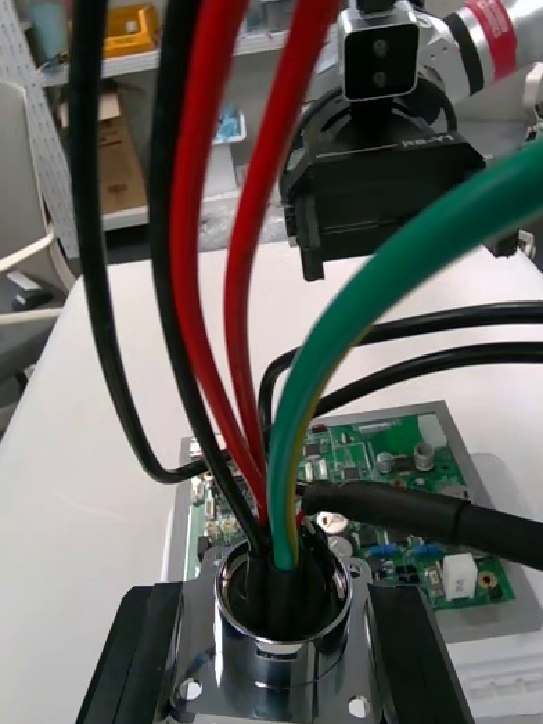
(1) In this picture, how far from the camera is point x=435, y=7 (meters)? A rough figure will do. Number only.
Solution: 1.91
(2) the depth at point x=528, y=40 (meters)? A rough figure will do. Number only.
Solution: 0.44
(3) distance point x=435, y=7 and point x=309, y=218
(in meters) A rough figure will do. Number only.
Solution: 2.08
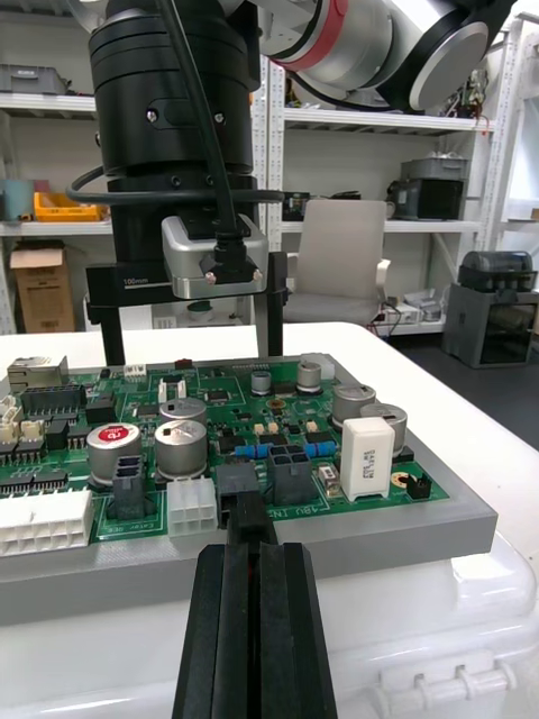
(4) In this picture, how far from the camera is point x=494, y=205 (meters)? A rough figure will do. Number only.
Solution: 2.77
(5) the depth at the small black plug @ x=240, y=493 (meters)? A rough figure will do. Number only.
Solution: 0.13
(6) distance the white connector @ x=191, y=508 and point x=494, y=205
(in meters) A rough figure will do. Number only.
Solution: 3.19
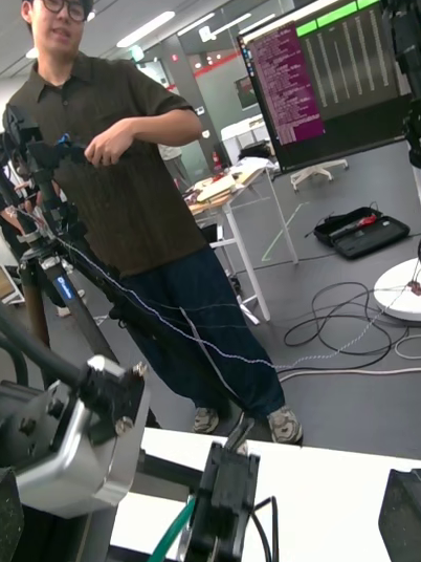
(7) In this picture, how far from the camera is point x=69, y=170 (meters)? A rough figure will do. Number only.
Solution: 1.12
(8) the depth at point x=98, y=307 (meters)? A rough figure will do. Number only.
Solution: 3.55
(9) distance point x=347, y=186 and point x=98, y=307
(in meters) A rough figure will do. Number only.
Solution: 2.49
